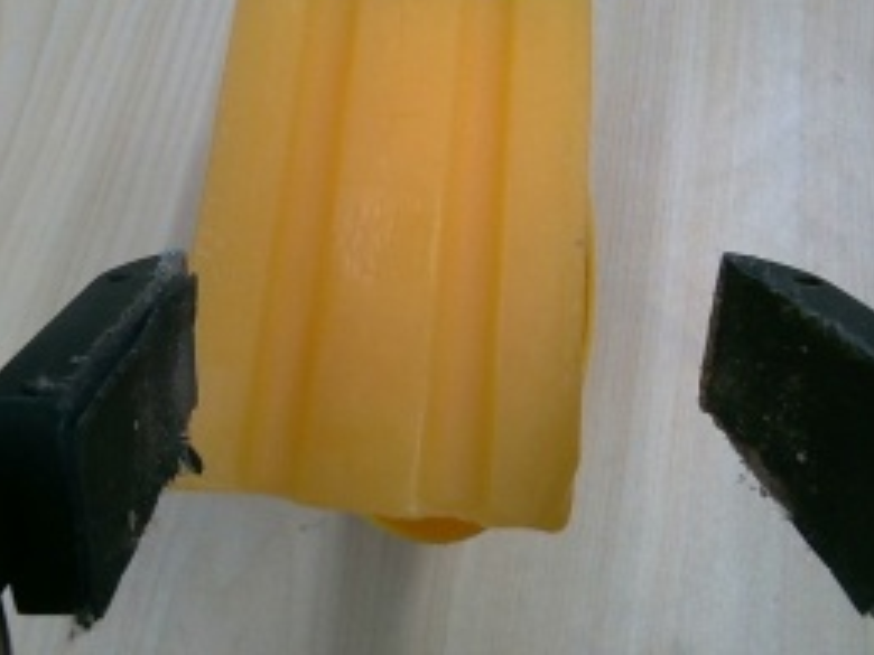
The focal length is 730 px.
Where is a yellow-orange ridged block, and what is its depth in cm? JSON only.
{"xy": [394, 240], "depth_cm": 12.8}
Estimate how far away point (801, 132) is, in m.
0.220
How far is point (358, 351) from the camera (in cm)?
12.4
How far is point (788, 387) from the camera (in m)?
0.082
